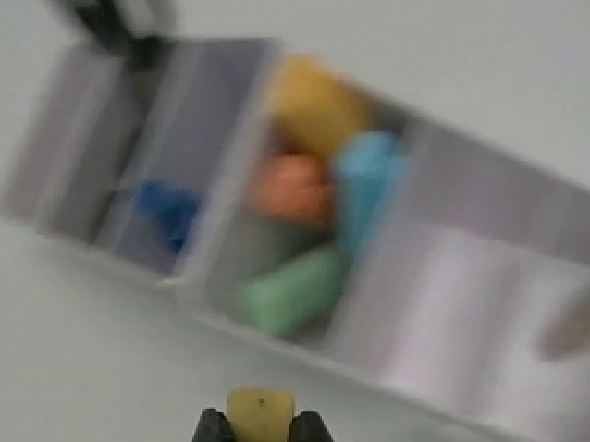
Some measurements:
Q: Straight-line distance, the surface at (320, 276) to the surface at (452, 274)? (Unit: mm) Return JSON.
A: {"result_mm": 89}
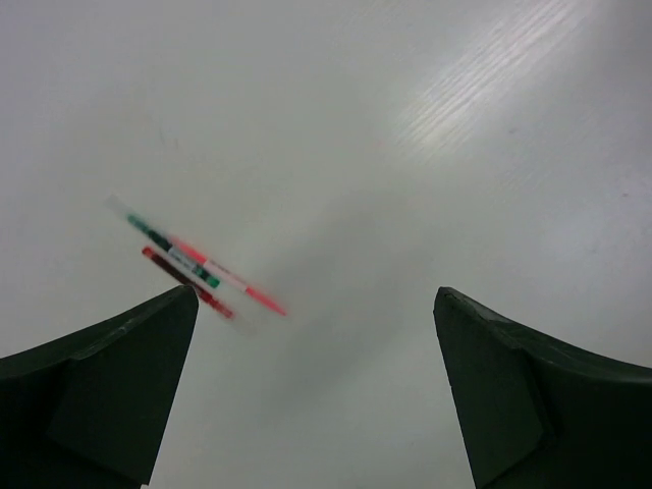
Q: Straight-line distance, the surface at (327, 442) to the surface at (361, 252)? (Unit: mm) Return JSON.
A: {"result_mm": 205}
